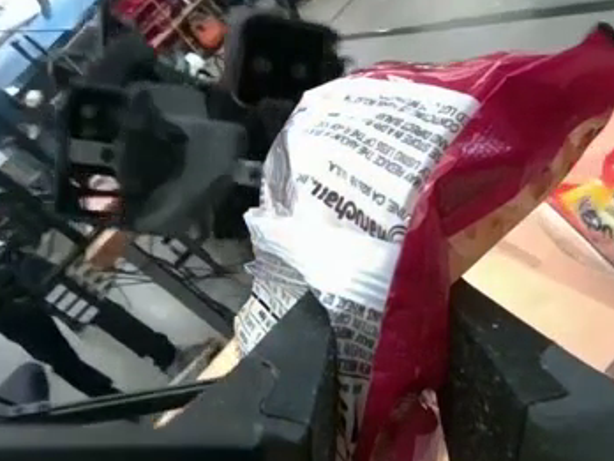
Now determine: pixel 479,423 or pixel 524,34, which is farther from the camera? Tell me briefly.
pixel 524,34
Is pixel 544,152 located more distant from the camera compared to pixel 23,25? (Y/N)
N
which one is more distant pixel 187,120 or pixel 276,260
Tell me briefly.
Pixel 187,120 is deeper.
